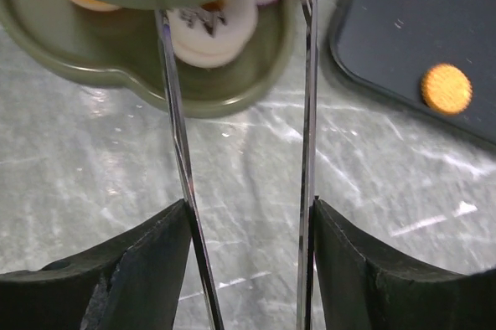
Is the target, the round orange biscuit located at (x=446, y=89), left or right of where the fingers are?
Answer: Right.
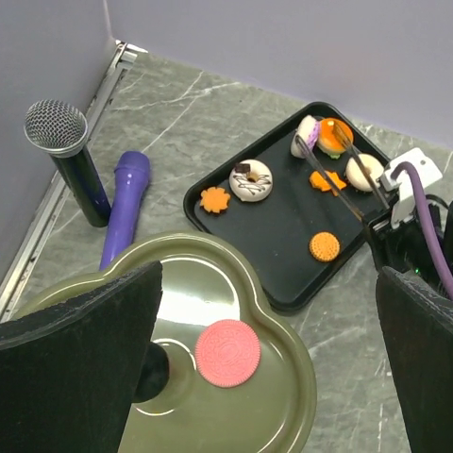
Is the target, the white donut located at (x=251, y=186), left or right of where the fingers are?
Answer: Left.
